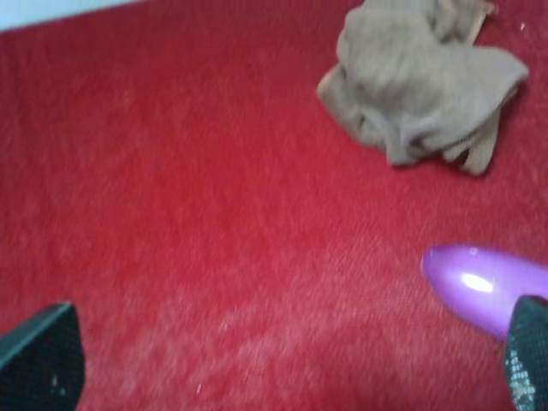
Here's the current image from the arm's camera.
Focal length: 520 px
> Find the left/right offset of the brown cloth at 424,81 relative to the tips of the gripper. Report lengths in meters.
0.081 m right
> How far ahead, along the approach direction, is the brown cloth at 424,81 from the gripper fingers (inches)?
8.0 in
